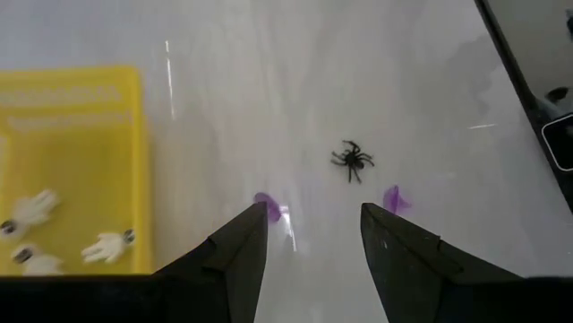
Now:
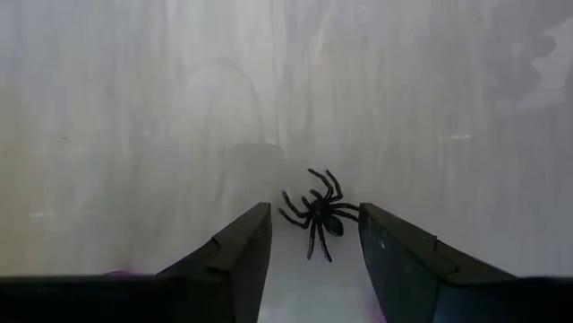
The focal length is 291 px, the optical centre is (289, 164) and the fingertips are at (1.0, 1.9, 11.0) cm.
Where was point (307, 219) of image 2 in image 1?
[346, 162]
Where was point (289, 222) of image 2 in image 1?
[336, 165]
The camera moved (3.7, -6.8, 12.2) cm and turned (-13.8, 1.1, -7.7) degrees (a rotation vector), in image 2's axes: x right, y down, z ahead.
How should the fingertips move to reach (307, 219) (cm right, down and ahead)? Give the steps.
Match in image 1: (346, 162)
Lens distortion: small
Corrected for the turn = (346, 162) rotated by (13.8, -1.1, 7.7) degrees = (346, 98)
Disparity in y = 98 - 219 = -121 px
Pixels from centre = 98 - 164 = -66 px
Depth = (focal length * move down - pixels from centre * move ahead) / disparity = (291 * (-6.8) - (-66) * 12.2) / (-121) = (-1978.8 - (-805.2)) / (-121) = -1173.6 / (-121) = 9.7 cm
Right of the camera = (x - centre x) * depth / focal length = (307 - 289) * 9.7 / 291 = 0.6 cm
Down from the camera = (y - centre y) * depth / focal length = (219 - 164) * 9.7 / 291 = 1.8 cm
From the fingertips = (right, down, depth) - fingertips = (0.6, 1.8, 9.7) - (1.0, 1.9, 11.0) = (-0.4, -0.1, -1.3) cm
Between the fingers? yes
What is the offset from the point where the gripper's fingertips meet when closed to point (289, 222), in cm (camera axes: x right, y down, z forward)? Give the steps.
Match in image 1: (336, 165)
Lens distortion: small
Corrected for the turn = (336, 165) rotated by (13.8, -1.1, 7.7) degrees = (336, 100)
Disparity in y = 100 - 222 = -122 px
Pixels from centre = 100 - 164 = -64 px
Depth = (focal length * move down - pixels from centre * move ahead) / disparity = (291 * (-6.8) - (-64) * 12.2) / (-122) = (-1978.8 - (-780.8)) / (-122) = -1198 / (-122) = 9.8 cm
Right of the camera = (x - centre x) * depth / focal length = (289 - 289) * 9.8 / 291 = 0.0 cm
Down from the camera = (y - centre y) * depth / focal length = (222 - 164) * 9.8 / 291 = 2.0 cm
From the fingertips = (right, down, depth) - fingertips = (0.0, 2.0, 9.8) - (1.0, 1.9, 11.0) = (-1.0, 0.1, -1.2) cm
Between the fingers? yes
